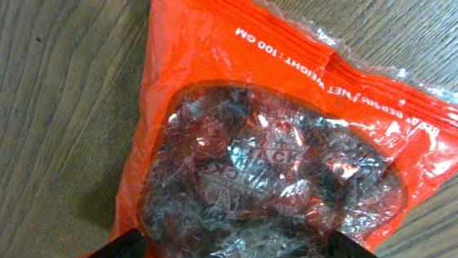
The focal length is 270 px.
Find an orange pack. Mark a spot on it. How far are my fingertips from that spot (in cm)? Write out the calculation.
Where the fingertips would meet: pixel (232, 244), depth ≈ 9.5 cm
Orange pack: pixel (293, 147), depth ≈ 7.9 cm
Forward = object depth - fingertip depth = 7.9 - 9.5 = -1.6 cm
Right of the fingertips ≈ 1.8 cm
Down from the fingertips ≈ -3.4 cm
Straight-line distance = sqrt(forward^2 + right^2 + down^2) = sqrt((-1.6)^2 + 1.8^2 + (-3.4)^2) = 4.2 cm
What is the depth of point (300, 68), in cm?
7.6
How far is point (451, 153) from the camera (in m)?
0.09
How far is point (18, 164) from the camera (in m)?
0.14
